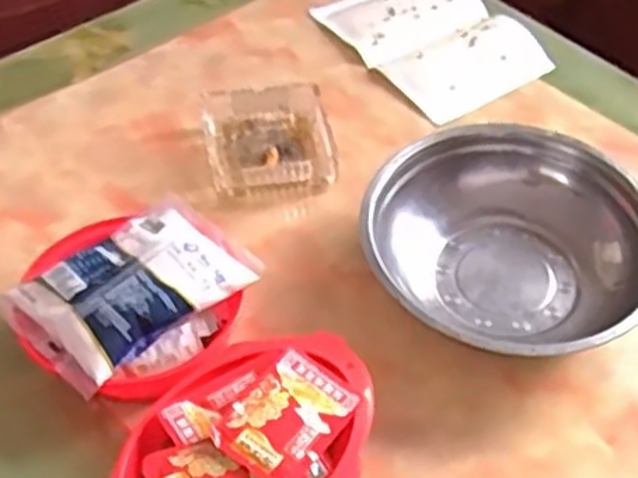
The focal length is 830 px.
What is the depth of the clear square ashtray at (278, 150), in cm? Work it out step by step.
Edges: (204, 143), (334, 143)
Real span ≈ 12.8 cm
Apparent span = 334 - 204 = 130 px
Depth = focal length × real span / apparent span = 830 × 12.8 / 130 = 81.7 cm
